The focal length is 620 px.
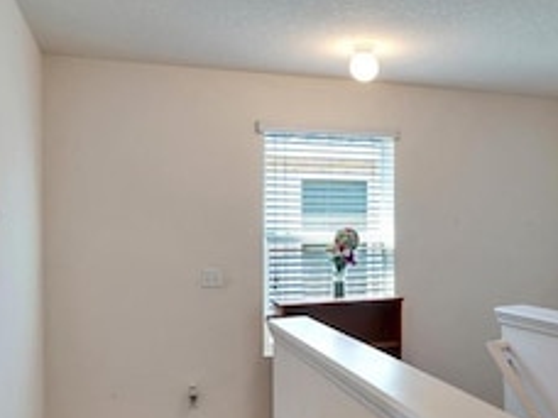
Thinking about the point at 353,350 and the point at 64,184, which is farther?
the point at 64,184

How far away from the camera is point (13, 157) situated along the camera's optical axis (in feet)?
9.61

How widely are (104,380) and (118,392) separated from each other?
0.11m

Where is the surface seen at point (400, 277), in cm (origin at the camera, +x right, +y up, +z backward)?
(88, -49, -427)

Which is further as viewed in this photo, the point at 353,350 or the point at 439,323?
the point at 439,323

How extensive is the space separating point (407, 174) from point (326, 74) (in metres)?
0.88

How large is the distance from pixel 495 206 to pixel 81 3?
2978mm

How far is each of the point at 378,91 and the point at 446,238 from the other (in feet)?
3.76

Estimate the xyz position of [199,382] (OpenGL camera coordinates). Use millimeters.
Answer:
(-437, -1077, -3947)

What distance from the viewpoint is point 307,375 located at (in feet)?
6.91

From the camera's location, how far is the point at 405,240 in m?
4.30

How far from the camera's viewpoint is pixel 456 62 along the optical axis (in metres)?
3.69

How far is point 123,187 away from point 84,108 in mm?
485

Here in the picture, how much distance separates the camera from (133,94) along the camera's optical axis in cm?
397

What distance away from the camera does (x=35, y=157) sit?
3.56 m

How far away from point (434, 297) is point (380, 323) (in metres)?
0.53

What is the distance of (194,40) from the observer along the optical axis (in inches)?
137

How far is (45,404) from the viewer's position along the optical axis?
147 inches

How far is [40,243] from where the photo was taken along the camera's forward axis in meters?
3.70

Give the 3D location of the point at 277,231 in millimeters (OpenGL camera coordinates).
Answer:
(40, -157, -4170)
